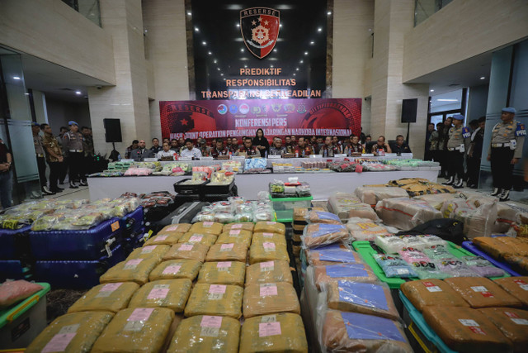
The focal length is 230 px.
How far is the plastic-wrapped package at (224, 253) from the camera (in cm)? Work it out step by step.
Opposite edges: (207, 252), (247, 253)
Real span ≈ 26.9 cm
Apparent span = √((247 − 207)² + (253 − 252)²) = 40 px
Distance = focal length × real span / apparent span = 230 × 26.9 / 40 = 154.7 cm
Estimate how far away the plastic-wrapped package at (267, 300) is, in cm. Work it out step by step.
Opposite edges: (242, 304), (298, 299)
Real span ≈ 27.8 cm
Apparent span = √((298 − 242)² + (304 − 299)²) = 56 px
Distance = focal length × real span / apparent span = 230 × 27.8 / 56 = 114.2 cm
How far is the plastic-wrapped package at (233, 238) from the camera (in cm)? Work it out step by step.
Opposite edges: (218, 235), (251, 239)
Real span ≈ 24.9 cm
Apparent span = √((251 − 218)² + (239 − 235)²) = 33 px
Distance = focal length × real span / apparent span = 230 × 24.9 / 33 = 173.5 cm
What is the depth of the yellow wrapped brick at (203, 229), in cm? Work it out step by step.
Opposite edges: (191, 226), (222, 229)
Real span ≈ 26.4 cm
Apparent span = √((222 − 191)² + (229 − 226)²) = 31 px
Distance = focal length × real span / apparent span = 230 × 26.4 / 31 = 195.9 cm
